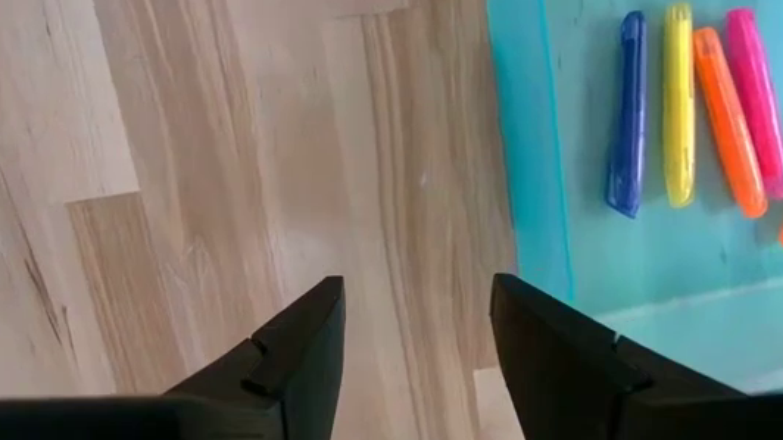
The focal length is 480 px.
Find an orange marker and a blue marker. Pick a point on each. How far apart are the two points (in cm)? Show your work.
Orange marker: at (727, 116), depth ≈ 20.7 cm
Blue marker: at (626, 162), depth ≈ 20.9 cm
Offset across the image ≈ 4.8 cm
Depth offset = 20.9 − 20.7 = 0.2 cm
Total distance = √(offset across the image² + depth offset²) = √(4.8² + 0.2²) = 4.8 cm
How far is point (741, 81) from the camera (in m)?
0.208
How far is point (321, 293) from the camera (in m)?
0.095
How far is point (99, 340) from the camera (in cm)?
21.1
